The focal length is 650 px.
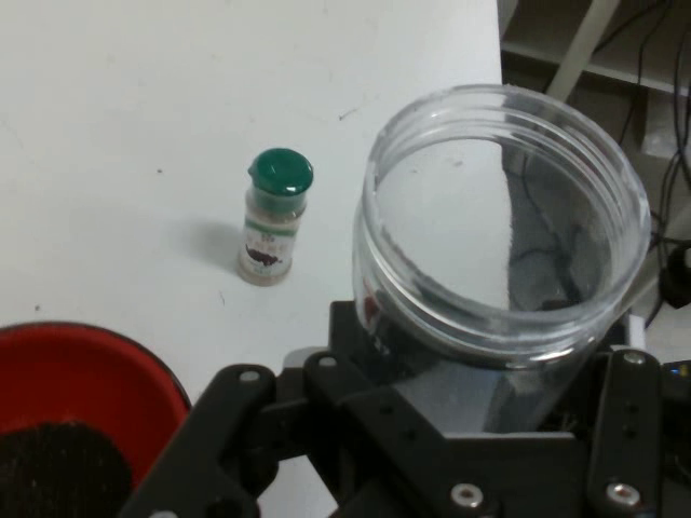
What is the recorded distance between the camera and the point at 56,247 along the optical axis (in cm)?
44.3

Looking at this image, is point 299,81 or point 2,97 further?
point 299,81

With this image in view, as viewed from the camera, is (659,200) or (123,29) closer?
(123,29)

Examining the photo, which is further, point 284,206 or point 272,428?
point 284,206

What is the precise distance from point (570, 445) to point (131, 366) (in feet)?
0.916

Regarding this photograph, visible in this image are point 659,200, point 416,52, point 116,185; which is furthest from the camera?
point 659,200

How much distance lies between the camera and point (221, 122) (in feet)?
1.752

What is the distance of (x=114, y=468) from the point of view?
36.3 cm

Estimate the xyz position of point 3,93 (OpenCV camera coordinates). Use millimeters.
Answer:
(-265, -128, 511)

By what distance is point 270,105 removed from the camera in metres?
0.556

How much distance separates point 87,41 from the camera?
1.835ft

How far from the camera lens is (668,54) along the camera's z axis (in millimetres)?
1255

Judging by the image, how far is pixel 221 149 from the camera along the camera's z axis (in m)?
0.518

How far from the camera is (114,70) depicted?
546 mm

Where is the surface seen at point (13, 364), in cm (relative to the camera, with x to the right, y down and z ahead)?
(-17.6, 5.6, 34.8)

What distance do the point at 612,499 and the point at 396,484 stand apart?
31mm

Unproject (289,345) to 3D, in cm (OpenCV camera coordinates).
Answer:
(-3.7, 5.8, 43.3)

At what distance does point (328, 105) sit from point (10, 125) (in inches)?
9.86

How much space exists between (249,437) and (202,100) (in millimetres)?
456

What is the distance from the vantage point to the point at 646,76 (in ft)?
3.952

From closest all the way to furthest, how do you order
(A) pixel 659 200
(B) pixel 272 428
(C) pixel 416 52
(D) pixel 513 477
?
(D) pixel 513 477 < (B) pixel 272 428 < (C) pixel 416 52 < (A) pixel 659 200

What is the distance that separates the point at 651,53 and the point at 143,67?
3.429ft

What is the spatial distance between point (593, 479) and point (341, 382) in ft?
0.170
